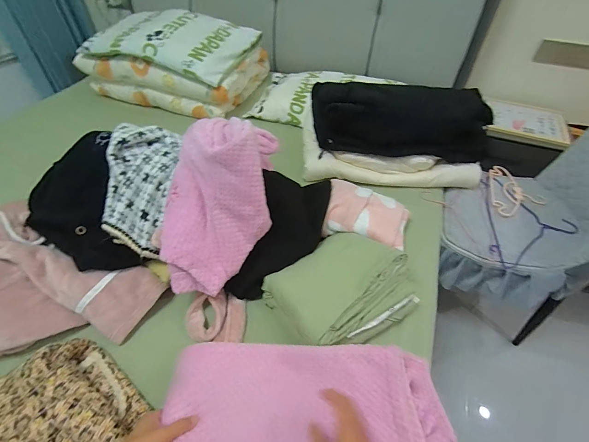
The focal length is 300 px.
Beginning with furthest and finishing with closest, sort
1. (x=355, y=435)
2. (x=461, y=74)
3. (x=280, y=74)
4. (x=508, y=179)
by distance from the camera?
(x=280, y=74) > (x=461, y=74) > (x=508, y=179) > (x=355, y=435)

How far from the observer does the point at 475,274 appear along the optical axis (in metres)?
0.84

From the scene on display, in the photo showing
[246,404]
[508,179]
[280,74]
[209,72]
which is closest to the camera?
[246,404]

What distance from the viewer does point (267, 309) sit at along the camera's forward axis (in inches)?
26.15

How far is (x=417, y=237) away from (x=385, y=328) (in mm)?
293

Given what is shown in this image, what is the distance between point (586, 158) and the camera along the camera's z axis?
863 millimetres

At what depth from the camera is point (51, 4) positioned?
1.85 meters

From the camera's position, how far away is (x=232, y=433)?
44.8 centimetres

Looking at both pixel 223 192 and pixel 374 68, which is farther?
pixel 374 68

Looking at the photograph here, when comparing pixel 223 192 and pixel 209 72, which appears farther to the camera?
pixel 209 72

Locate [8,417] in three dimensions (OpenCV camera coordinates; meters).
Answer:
(-0.443, 0.305, 0.460)

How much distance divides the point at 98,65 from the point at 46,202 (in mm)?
895

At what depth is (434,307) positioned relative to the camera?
684mm

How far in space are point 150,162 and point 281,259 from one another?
1.261ft

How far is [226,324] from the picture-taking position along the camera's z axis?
0.62 meters

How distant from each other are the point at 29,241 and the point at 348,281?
27.52 inches

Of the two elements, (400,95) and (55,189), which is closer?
(55,189)

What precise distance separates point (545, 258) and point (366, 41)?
109.7 centimetres

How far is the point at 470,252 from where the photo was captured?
823mm

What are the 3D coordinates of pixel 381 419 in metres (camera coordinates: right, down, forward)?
(0.138, 0.315, 0.472)

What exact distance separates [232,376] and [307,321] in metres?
0.16

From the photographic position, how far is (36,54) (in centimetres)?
187.7

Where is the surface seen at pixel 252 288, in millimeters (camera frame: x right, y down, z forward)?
(-94, 152, 671)
